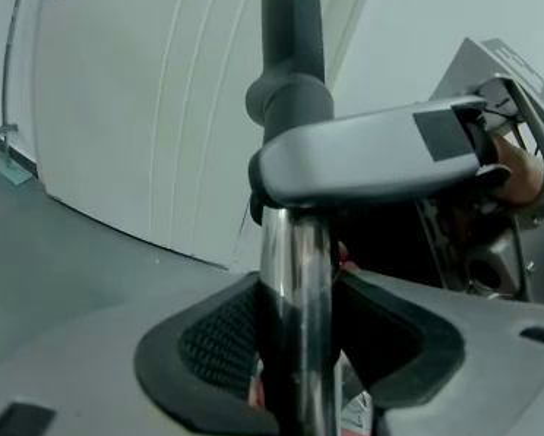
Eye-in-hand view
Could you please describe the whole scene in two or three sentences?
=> A shiny metal tube with a black upper section stands between two black gripper jaws, with a rounded silver-grey piece extending to the right from near the top of the metal. Behind it are a large white panel and a grey floor. Some metallic equipment is partly visible at the right edge.
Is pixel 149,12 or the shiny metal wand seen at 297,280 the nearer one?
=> the shiny metal wand seen at 297,280
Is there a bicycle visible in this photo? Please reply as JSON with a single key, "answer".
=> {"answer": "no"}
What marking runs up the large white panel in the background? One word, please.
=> Lines
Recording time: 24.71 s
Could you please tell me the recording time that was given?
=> 24.71 s
